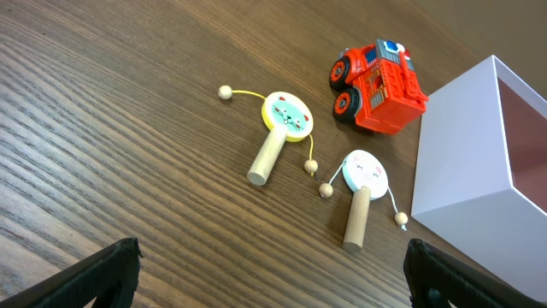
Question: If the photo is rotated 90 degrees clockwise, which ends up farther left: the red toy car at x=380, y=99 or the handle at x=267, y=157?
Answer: The handle.

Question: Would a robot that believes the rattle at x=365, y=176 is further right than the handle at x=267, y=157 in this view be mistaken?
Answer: No.

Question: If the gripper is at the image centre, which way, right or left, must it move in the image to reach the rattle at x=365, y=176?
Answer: Right.

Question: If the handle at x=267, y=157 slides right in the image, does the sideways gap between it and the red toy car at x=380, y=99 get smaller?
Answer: Yes.

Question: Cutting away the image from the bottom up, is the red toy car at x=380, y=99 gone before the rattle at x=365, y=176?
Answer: No.

